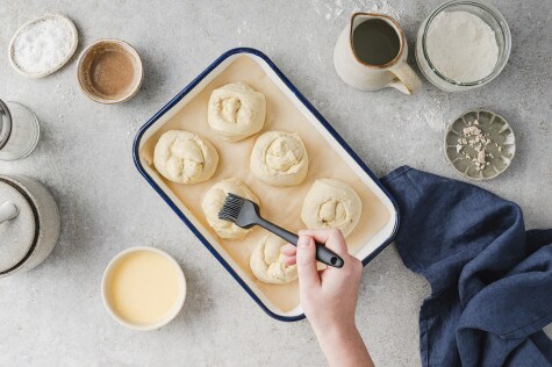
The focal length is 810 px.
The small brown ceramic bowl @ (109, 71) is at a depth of 1.10 meters.
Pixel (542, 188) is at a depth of 1.11 meters.
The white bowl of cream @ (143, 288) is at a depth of 1.09 meters.
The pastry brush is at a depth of 1.03 meters.
